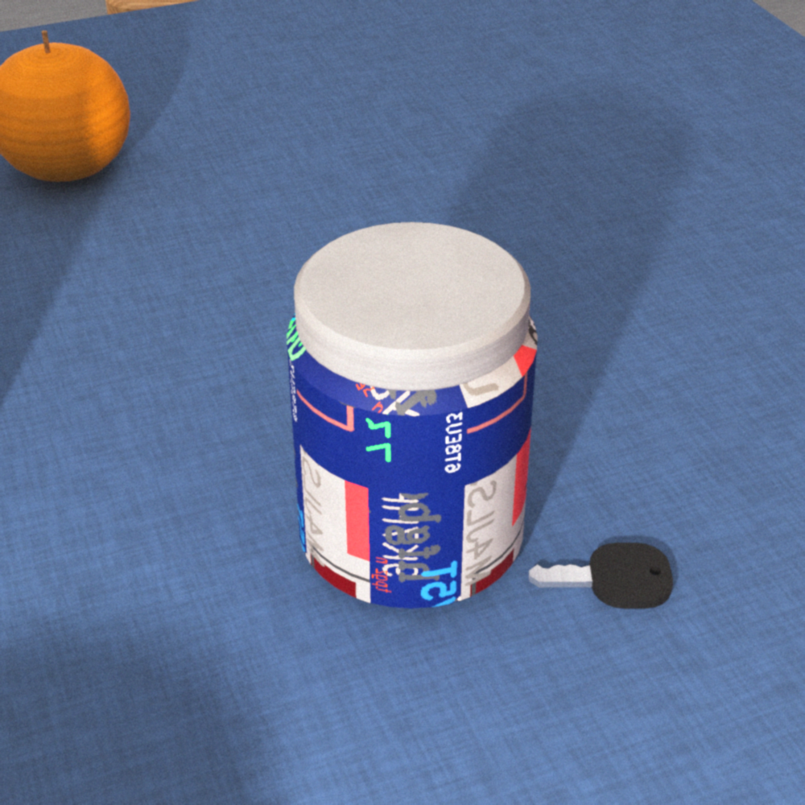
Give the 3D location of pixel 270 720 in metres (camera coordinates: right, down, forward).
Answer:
(-0.041, 0.098, 0.433)

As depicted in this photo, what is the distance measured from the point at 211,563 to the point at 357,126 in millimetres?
314

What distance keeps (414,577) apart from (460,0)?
0.496 m

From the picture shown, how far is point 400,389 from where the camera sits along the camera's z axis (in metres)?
0.406

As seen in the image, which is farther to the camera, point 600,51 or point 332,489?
point 600,51

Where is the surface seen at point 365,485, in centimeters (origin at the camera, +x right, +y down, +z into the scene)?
(-1.1, 2.5, 42.9)

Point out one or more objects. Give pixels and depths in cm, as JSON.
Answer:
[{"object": "key", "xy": [616, 575], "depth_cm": 47.4}]

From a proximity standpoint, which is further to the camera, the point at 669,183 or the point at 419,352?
the point at 669,183

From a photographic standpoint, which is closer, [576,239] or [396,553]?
[396,553]

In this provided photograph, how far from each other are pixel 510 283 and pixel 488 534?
0.083 meters

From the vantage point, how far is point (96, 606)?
469 millimetres

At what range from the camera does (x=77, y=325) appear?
59.1cm

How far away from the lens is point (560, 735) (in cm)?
42.8

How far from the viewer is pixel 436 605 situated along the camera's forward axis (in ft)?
1.511

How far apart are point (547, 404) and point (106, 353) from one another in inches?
7.12

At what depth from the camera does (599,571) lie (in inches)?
18.74

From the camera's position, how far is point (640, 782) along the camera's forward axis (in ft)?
1.362

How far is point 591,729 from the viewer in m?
0.430
